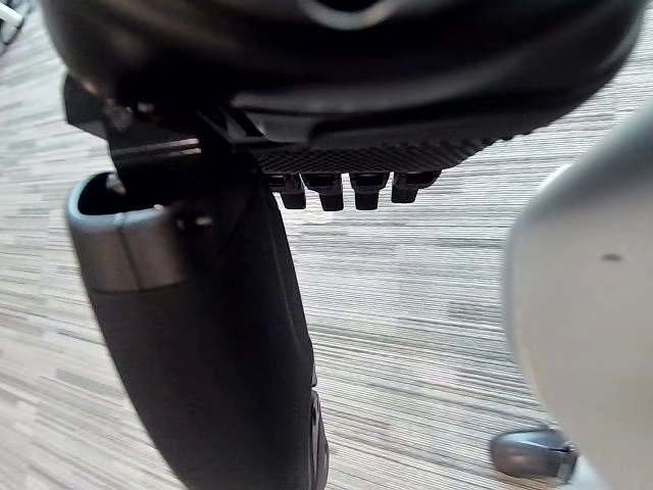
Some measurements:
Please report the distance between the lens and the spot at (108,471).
Estimated at 79.5 cm.
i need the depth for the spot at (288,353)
Looks like 6.9 cm.
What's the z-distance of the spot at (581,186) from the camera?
The camera is 22.9 cm from the spot at (581,186).
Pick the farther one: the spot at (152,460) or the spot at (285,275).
The spot at (152,460) is the more distant one.
